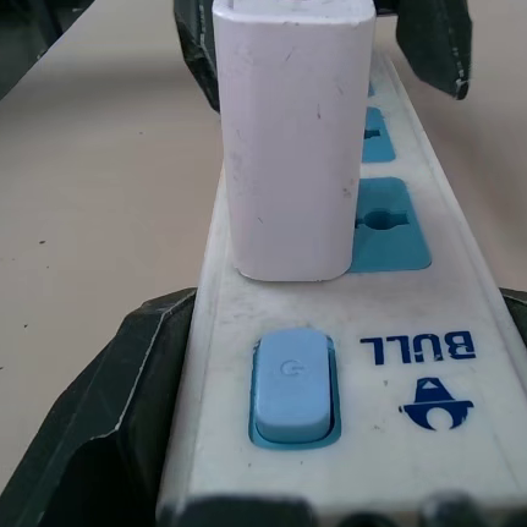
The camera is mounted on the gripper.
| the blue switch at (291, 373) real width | 1.1 centimetres |
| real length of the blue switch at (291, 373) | 1.7 centimetres |
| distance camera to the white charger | 6.6 centimetres |
